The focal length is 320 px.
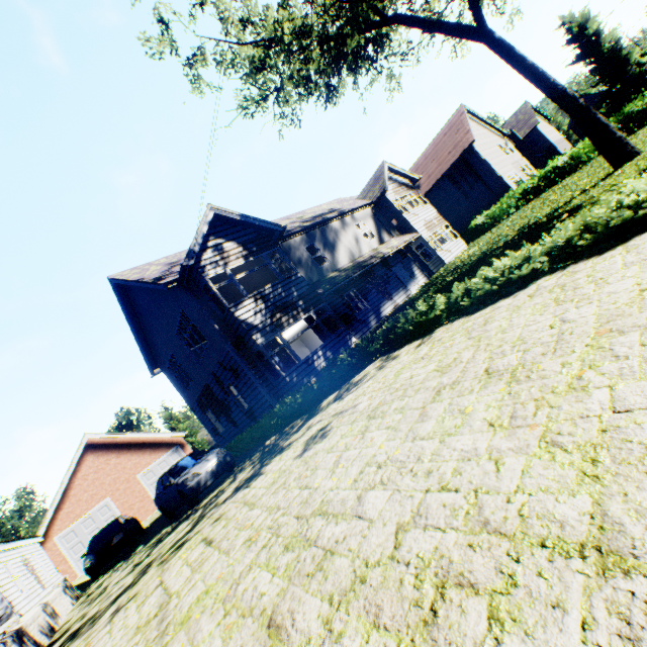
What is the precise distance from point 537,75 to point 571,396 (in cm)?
1495

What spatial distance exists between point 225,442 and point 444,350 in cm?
1692

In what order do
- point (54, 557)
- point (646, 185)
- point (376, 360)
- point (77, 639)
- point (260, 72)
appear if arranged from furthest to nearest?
1. point (54, 557)
2. point (260, 72)
3. point (376, 360)
4. point (77, 639)
5. point (646, 185)

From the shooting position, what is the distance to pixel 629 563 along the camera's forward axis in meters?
1.52

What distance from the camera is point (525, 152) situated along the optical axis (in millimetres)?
48594

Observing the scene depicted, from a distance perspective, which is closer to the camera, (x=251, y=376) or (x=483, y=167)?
(x=251, y=376)

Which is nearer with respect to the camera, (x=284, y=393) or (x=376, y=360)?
(x=376, y=360)

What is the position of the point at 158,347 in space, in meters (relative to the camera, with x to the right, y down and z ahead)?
(-9.94, 1.43, 19.45)

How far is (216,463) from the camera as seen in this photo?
37.0 ft

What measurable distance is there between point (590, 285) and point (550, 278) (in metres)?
1.52

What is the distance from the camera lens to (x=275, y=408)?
40.6ft

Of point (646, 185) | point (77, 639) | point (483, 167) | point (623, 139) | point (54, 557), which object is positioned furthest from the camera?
point (483, 167)

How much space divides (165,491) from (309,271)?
1173 cm

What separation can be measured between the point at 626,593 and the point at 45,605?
13.8 metres

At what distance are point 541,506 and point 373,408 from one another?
391 cm

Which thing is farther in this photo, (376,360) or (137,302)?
(137,302)

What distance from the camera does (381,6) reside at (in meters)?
17.1

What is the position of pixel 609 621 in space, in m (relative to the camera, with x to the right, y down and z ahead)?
(1.23, 1.28, 1.39)

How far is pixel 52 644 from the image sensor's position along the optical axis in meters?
7.31

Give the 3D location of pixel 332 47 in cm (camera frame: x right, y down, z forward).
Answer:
(46, -1474, 1725)

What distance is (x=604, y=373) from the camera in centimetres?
279

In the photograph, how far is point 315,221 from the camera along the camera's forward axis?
773 inches

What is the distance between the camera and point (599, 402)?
252cm
